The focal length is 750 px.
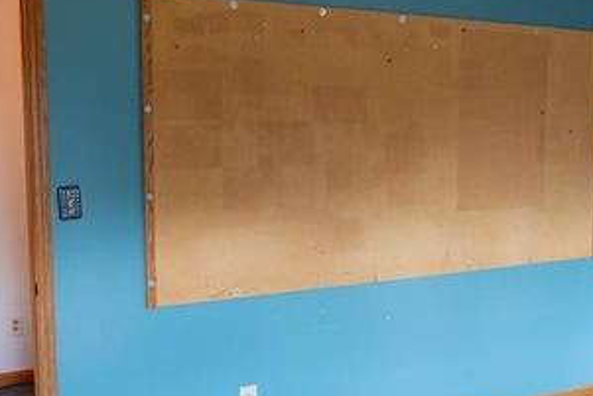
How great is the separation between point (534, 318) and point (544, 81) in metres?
1.15

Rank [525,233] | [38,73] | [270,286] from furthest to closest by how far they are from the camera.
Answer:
[525,233] > [270,286] > [38,73]

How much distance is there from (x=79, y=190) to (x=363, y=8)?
52.4 inches

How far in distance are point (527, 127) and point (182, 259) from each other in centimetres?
176

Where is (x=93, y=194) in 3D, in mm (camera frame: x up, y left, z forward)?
(13, 704, 2648)

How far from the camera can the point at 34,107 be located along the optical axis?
254 centimetres

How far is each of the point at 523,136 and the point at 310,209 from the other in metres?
1.17

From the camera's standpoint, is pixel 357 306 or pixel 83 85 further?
pixel 357 306

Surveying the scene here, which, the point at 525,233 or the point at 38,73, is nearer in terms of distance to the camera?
the point at 38,73

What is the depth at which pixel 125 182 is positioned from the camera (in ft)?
8.82

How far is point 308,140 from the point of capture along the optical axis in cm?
298

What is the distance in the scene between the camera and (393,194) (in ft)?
10.4

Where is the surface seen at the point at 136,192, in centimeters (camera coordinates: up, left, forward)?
(2, 57, 271)

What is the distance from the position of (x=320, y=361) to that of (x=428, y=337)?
0.55 meters

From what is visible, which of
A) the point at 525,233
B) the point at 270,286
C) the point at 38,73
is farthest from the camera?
the point at 525,233

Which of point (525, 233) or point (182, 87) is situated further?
point (525, 233)

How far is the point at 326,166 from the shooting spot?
303cm

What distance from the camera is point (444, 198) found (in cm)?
330

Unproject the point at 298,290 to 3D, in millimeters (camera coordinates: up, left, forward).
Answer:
(-376, -10, 3038)

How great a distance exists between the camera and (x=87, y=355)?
2.70 m

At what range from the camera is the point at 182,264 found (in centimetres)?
280

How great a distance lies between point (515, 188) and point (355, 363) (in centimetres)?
113

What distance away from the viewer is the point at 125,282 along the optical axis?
8.95 ft
